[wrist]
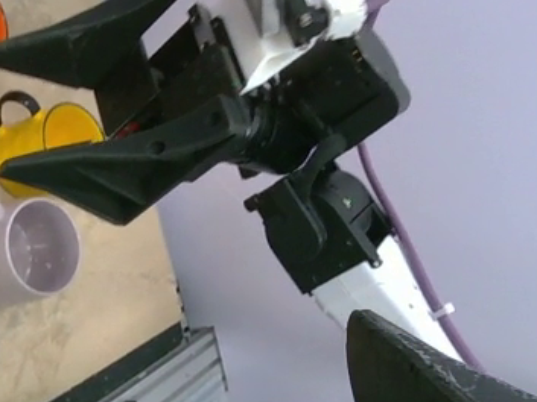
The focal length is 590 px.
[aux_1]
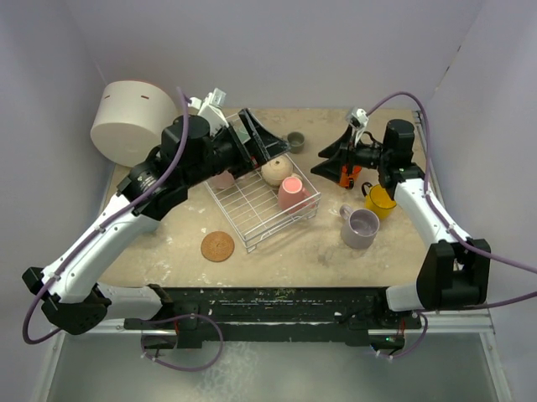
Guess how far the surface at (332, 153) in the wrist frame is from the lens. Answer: 37.6 cm
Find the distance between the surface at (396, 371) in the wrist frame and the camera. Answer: 11.3 cm
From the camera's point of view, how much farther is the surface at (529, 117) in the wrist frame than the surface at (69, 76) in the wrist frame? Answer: 29.6 cm
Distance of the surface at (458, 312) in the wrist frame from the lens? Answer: 71.3 cm
